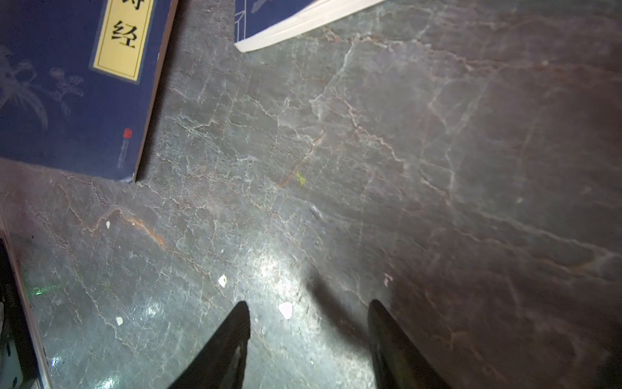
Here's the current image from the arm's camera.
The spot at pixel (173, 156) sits 18.0 cm from the camera.
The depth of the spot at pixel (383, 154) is 11.6 cm.
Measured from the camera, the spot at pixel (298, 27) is 13.7 cm away.
